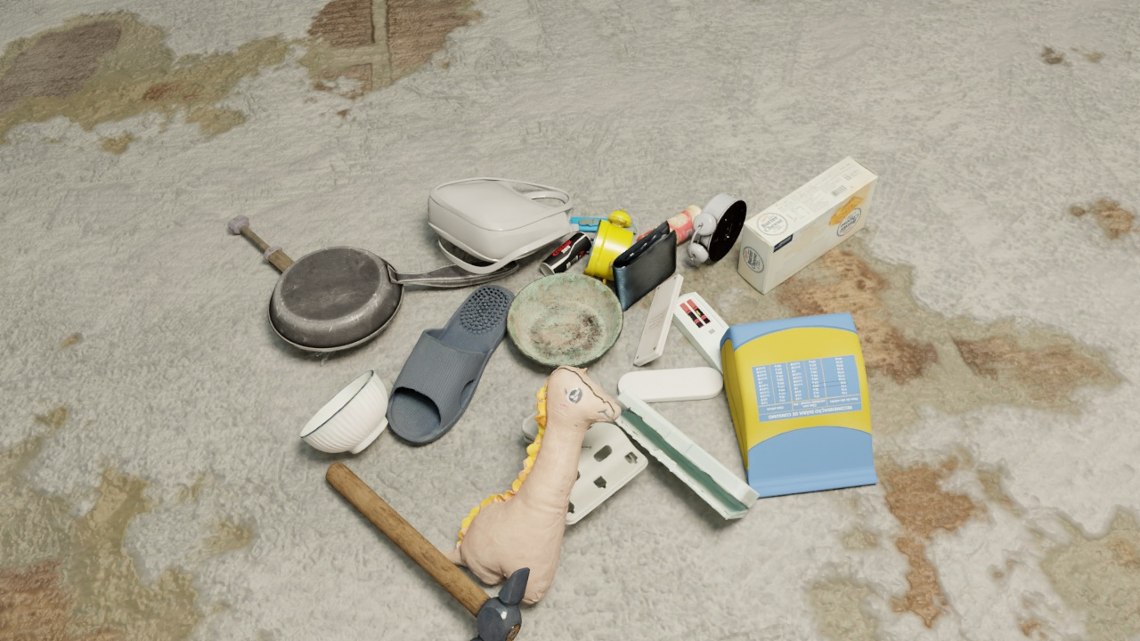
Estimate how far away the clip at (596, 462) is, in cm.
98.9
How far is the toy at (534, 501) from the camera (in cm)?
90.7
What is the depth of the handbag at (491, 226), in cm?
119.8
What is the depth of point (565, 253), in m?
1.172
